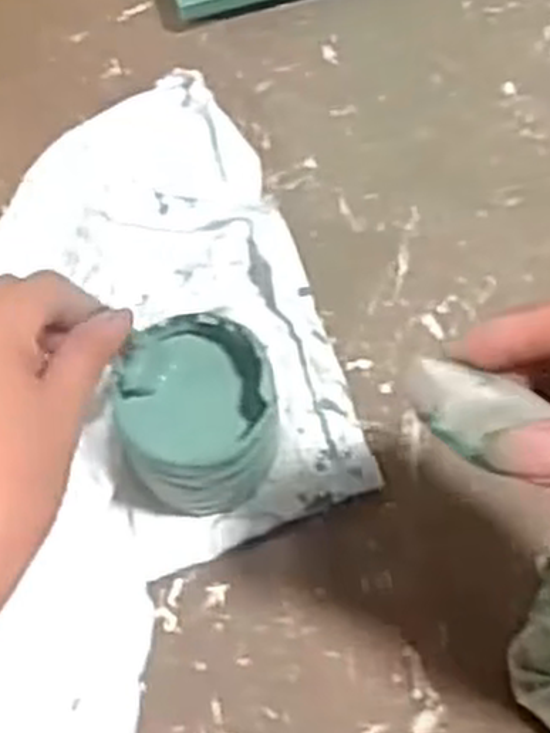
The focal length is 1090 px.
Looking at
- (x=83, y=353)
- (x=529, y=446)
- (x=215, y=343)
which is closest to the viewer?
(x=529, y=446)

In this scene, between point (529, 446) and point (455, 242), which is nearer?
point (529, 446)

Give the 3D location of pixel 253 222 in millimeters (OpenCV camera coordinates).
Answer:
(-10, -66, 499)

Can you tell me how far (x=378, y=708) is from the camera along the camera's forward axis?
444 millimetres

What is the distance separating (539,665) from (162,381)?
0.587 ft

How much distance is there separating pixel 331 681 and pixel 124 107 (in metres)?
0.294

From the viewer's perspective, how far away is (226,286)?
0.487 metres

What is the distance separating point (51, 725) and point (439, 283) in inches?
10.31

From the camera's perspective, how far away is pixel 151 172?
0.537 metres

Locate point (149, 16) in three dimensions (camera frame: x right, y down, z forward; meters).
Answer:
(-0.070, -0.197, 0.597)

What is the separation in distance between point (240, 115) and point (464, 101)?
115mm

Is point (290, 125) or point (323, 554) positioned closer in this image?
point (323, 554)

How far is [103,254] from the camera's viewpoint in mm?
518

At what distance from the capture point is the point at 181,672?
0.451 m

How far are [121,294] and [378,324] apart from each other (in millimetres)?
120

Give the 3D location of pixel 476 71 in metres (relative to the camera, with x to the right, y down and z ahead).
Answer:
(0.106, -0.155, 0.573)

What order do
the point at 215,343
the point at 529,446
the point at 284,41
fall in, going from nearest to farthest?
1. the point at 529,446
2. the point at 215,343
3. the point at 284,41

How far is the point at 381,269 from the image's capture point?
52.7 cm

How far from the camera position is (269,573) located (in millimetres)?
465

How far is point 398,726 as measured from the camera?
441mm

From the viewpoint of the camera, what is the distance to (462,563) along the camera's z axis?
470 mm

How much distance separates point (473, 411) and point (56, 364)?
0.147 meters
